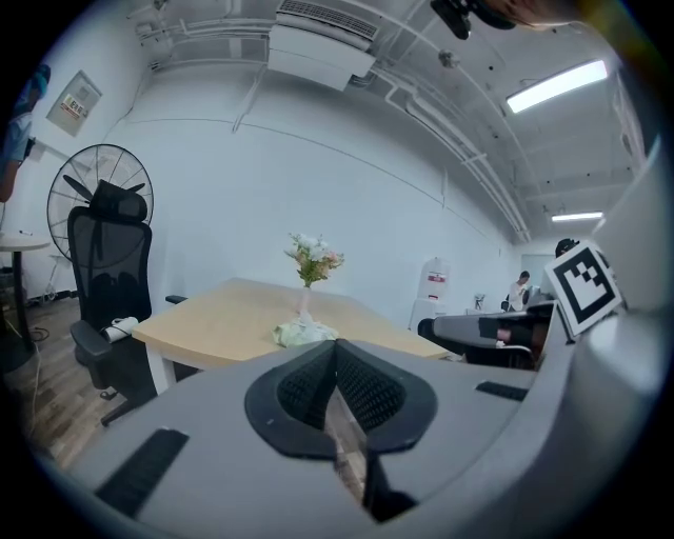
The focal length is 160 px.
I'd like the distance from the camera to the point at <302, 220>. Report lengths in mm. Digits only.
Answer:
1280
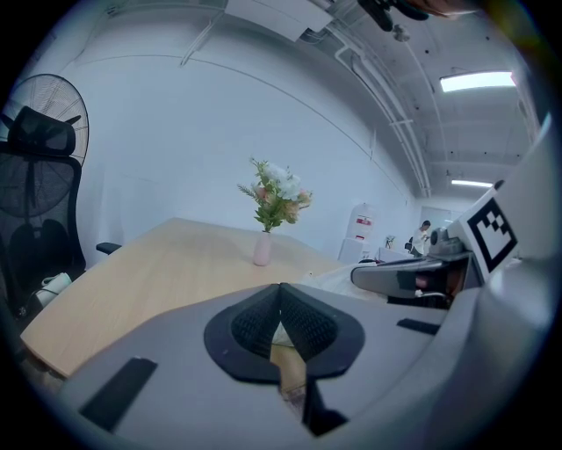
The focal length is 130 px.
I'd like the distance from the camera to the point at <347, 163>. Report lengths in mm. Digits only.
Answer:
1484
